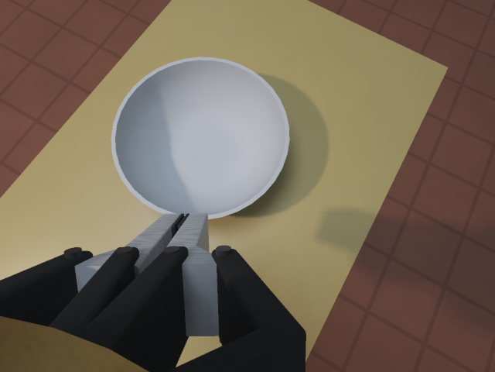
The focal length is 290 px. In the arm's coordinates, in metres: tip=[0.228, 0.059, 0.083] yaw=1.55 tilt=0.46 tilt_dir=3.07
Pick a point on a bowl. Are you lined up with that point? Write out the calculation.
Bowl: at (200, 137)
Spot straight below the gripper: (210, 249)
Error right in the image ≈ -0.011 m
Error up in the image ≈ 0.098 m
Image right, in the arm's axes = (cos(yaw), sin(yaw)) = (cos(1.55), sin(1.55)) = (0.021, 1.000)
Image up, in the arm's axes = (-sin(yaw), cos(yaw)) = (-1.000, 0.021)
Move = error right * image right + error up * image up = -0.011 * (0.021, 1.000) + 0.098 * (-1.000, 0.021) = (-0.098, -0.009) m
Target = tip + move = (0.228, 0.059) + (-0.098, -0.009) = (0.130, 0.050) m
Distance to move = sqrt((-0.098)^2 + (-0.009)^2) = 0.098 m
Lined up (within 0.02 m)? 0.098 >= 0.02, so no
